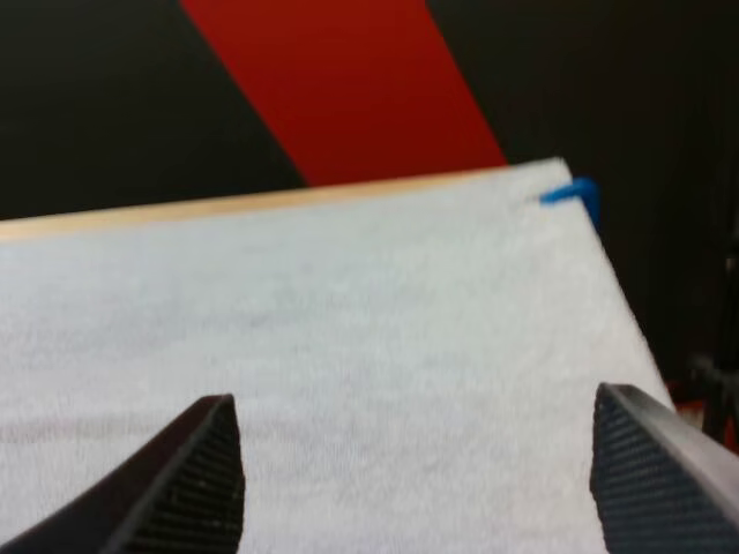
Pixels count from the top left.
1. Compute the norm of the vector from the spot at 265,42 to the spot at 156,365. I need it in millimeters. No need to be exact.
474 mm.
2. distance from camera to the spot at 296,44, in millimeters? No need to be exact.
851 mm.
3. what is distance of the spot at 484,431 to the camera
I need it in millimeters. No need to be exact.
442 mm.
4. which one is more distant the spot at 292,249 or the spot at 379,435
The spot at 292,249.
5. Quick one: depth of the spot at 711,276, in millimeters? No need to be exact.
1008 mm.
